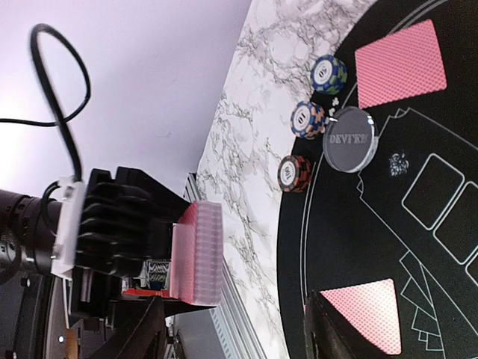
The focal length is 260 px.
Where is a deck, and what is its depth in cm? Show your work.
Position in the image: (198, 253)
Endpoints: (195, 305), (198, 201)
Span in pixels = √((198 − 195)² + (305 − 201)²) = 104 px
Actual span ≈ 6.0 cm
Depth = focal length × actual span / span in pixels = 260 × 6.0 / 104 = 15.0 cm
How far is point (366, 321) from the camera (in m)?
0.172
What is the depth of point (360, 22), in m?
0.207
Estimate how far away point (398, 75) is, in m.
0.172
